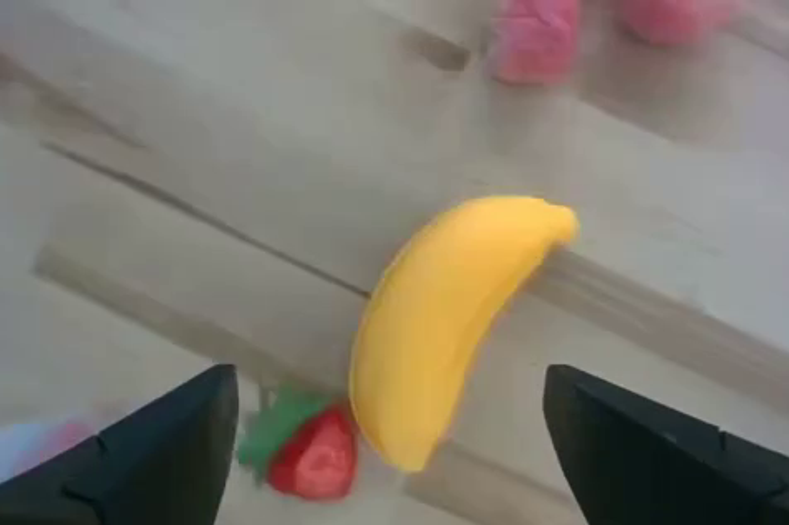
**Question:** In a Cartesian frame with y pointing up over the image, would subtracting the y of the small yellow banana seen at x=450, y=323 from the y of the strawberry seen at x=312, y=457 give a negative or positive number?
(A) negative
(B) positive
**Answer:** (A) negative

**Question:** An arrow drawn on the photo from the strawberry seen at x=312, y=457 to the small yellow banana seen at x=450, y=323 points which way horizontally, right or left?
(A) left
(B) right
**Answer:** (B) right

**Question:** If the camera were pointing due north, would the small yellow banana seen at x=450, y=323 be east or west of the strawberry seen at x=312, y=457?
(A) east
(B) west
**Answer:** (A) east

